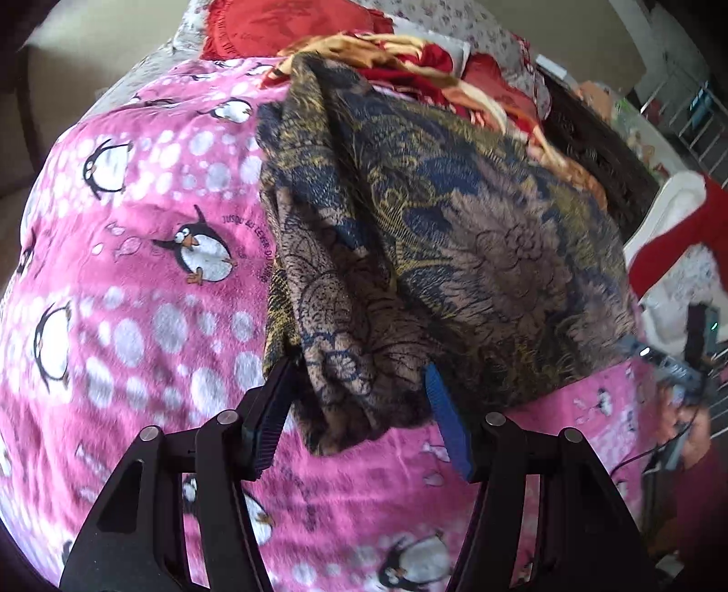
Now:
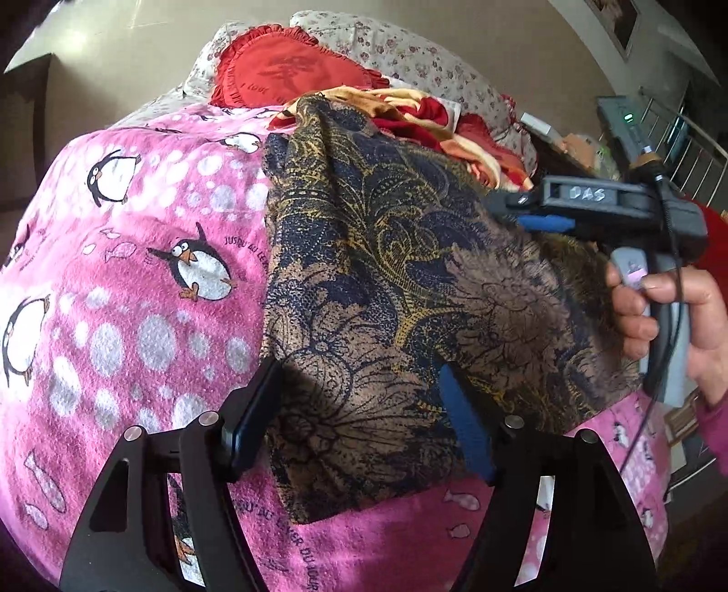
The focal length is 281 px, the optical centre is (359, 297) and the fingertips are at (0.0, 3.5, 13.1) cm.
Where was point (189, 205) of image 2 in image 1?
[185, 188]
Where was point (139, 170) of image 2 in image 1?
[132, 157]
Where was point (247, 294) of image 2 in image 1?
[247, 270]
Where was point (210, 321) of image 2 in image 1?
[215, 301]
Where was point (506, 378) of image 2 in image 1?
[490, 331]
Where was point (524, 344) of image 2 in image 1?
[514, 300]
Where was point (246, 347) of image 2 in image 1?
[248, 318]
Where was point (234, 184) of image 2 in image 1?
[227, 161]
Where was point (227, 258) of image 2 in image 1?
[227, 237]
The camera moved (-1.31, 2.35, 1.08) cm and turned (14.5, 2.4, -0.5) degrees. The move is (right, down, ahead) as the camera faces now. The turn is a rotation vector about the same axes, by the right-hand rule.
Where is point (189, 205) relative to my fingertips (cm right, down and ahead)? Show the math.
Match in image 1: (185, 188)
Lens distortion: too large to triangulate
Estimated depth ~ 14.5 cm
Right of the camera ~ -10.6 cm
Down from the camera ~ -5.8 cm
From the fingertips = (right, down, depth) - fingertips = (-10.6, -5.8, 14.5) - (0.0, 3.5, 13.1) = (-10.6, -9.3, 1.4) cm
Between the fingers? no
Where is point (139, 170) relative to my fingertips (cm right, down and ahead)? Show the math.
Match in image 1: (132, 157)
Lens distortion: too large to triangulate
Estimated depth ~ 14.3 cm
Right of the camera ~ -16.2 cm
Down from the camera ~ -9.4 cm
From the fingertips = (right, down, depth) - fingertips = (-16.2, -9.4, 14.3) - (0.0, 3.5, 13.1) = (-16.2, -12.9, 1.2) cm
Between the fingers? no
